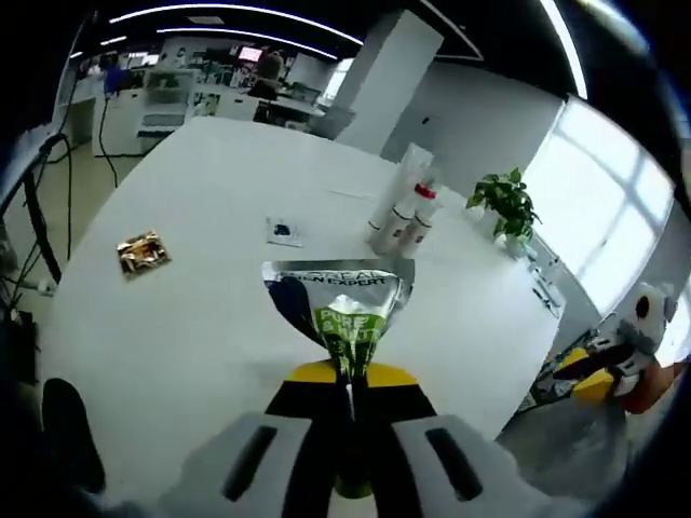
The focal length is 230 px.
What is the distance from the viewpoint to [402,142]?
325.0 centimetres

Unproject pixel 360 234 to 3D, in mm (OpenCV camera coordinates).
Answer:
(20, -45, 417)

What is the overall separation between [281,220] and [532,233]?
3.801 feet

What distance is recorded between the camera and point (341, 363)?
0.102m

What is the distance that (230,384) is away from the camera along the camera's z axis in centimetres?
15.1

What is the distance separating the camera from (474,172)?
7.716ft

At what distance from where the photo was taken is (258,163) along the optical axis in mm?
477

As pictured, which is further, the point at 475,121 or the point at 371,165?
the point at 475,121

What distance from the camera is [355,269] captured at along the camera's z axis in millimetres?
145

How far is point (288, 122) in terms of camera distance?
2188 millimetres

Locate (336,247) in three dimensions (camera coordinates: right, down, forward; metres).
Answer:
(-0.021, -0.018, 0.358)

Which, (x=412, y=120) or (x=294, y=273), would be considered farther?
(x=412, y=120)

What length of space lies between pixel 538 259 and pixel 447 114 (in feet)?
8.012

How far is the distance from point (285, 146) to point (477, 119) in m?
2.829

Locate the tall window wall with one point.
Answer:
[615, 206]

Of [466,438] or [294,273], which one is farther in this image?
[294,273]

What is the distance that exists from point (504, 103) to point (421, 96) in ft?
4.778

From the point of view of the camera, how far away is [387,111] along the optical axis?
2.444m
